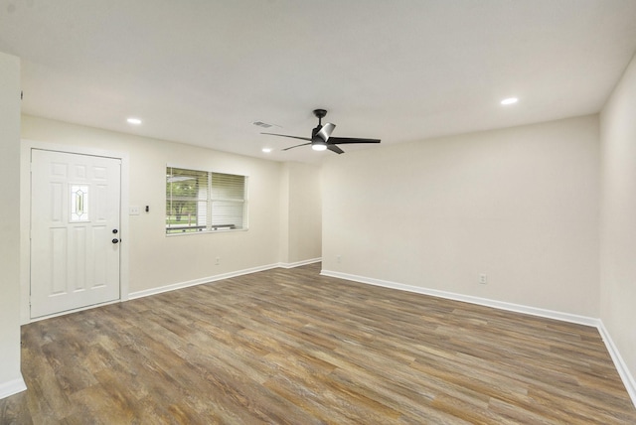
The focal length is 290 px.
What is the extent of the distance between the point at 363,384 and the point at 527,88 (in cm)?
301

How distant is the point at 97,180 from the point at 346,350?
3.99m

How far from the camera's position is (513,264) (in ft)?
12.8

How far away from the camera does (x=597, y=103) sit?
3.06m

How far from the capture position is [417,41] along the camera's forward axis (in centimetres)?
194

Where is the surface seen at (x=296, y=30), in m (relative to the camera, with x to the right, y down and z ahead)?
(-0.14, -1.17, 1.85)

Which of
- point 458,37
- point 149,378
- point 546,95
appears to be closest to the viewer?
point 458,37

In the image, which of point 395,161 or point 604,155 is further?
point 395,161

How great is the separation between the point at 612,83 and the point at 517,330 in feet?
8.58

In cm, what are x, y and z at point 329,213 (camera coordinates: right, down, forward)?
(24, 3, 596)

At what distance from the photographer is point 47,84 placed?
2.63 m

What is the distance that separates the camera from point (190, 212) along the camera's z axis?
519 cm

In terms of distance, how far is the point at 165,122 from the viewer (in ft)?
12.4

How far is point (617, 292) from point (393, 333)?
2077mm

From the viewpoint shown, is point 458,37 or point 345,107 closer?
point 458,37

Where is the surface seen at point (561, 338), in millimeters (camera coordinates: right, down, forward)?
(2611, 1345, 3070)

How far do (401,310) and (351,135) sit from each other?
8.71ft

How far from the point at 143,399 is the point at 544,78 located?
4.08 meters

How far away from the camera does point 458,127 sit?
396 cm

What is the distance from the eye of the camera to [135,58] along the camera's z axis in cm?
218

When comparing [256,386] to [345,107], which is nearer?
[256,386]

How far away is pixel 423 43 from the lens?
1.96 m

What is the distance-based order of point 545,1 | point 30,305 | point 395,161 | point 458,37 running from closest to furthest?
point 545,1
point 458,37
point 30,305
point 395,161
